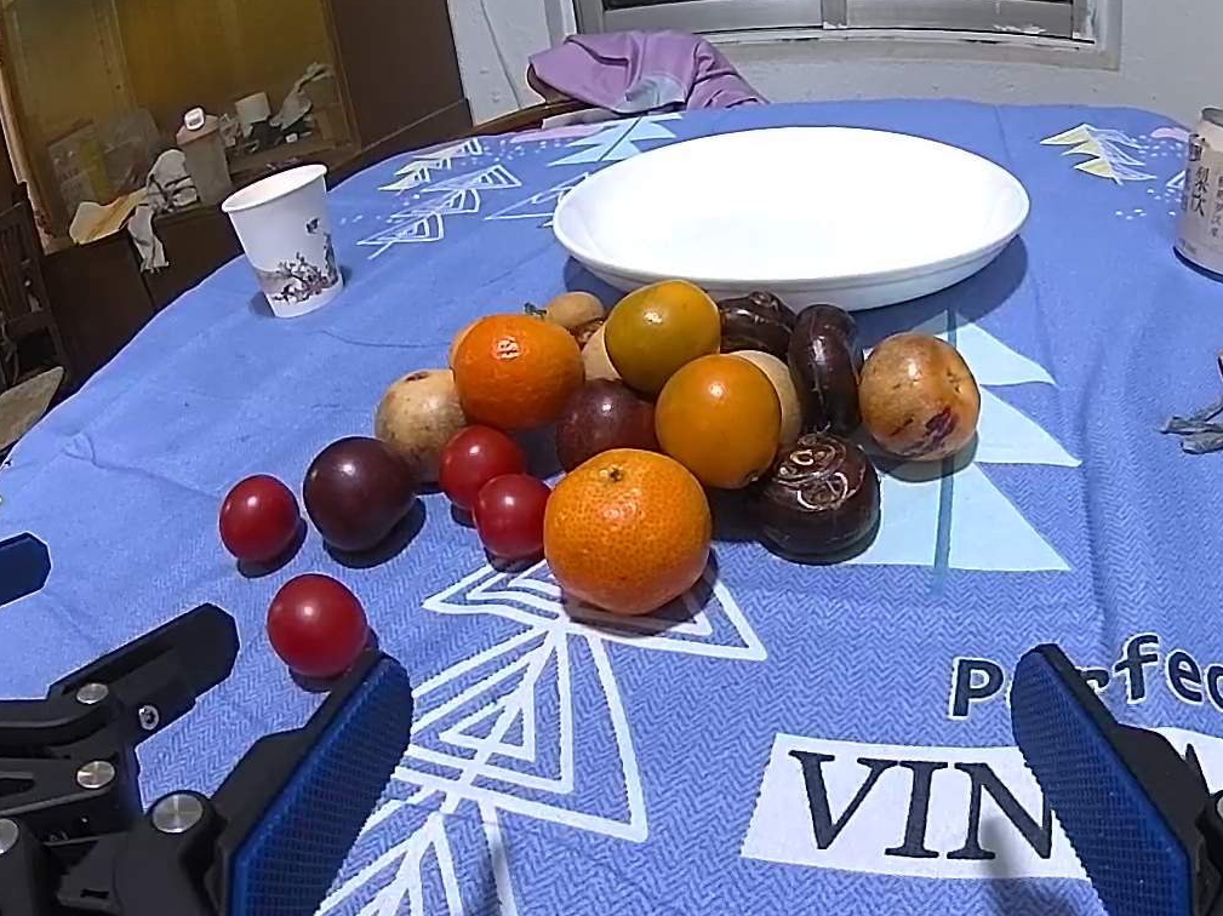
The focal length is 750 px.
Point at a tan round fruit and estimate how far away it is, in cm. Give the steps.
Location: (915, 387)
Opposite edges: (919, 335), (919, 459)
Apparent size = 459 - 335 = 124 px
Real size ≈ 4.1 cm
Depth = focal length * real size / apparent size = 750 * 4.1 / 124 = 24.8 cm
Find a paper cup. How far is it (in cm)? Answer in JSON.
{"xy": [275, 217], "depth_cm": 38.0}
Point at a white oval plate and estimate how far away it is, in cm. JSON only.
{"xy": [855, 217], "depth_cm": 41.9}
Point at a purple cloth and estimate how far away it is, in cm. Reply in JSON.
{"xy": [652, 69], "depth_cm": 113.5}
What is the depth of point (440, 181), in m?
0.62
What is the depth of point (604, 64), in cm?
116.5
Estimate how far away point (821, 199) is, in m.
0.45
